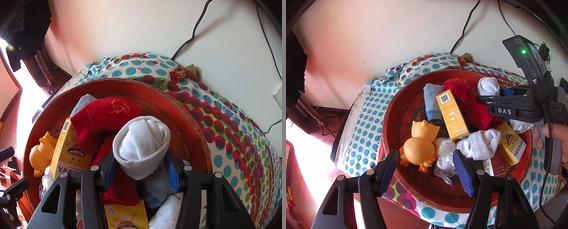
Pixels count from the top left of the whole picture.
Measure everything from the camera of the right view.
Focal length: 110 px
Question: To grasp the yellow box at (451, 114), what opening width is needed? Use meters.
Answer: 0.031 metres

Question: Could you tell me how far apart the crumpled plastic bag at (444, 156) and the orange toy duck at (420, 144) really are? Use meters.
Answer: 0.042 metres

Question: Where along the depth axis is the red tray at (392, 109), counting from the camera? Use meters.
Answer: 0.208 metres

